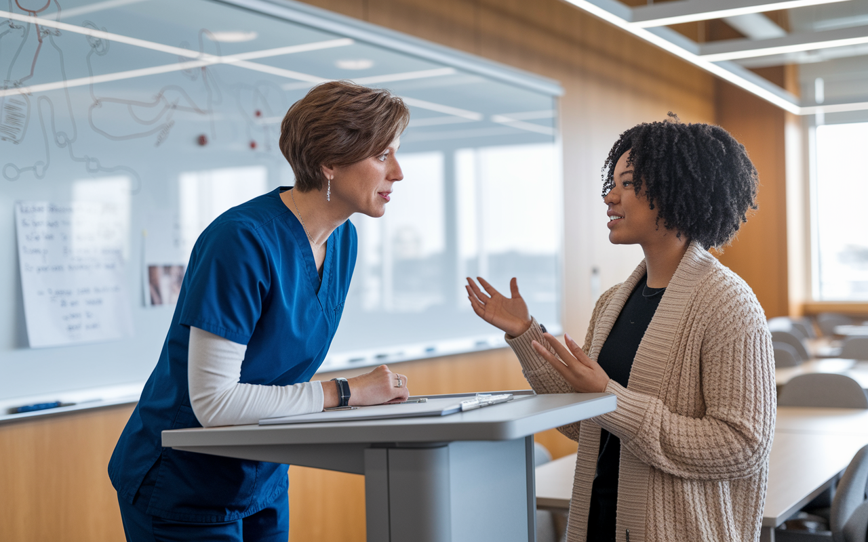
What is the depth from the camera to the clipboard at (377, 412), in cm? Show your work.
Edges: (258, 422), (533, 391)
Actual size across the line of sight ≈ 38.8 cm
Size in the image = √((533 − 258)² + (422 − 391)²) = 277 px
Focal length ≈ 760 px
Depth = focal length × actual size ÷ size in the image = 760 × 38.8 ÷ 277 = 106.5 cm
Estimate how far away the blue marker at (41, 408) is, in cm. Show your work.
Edges: (9, 412), (72, 402)
Actual size across the line of sight ≈ 19.6 cm
Size in the image = √((72 − 9)² + (412 − 402)²) = 64 px
Depth = focal length × actual size ÷ size in the image = 760 × 19.6 ÷ 64 = 232.8 cm
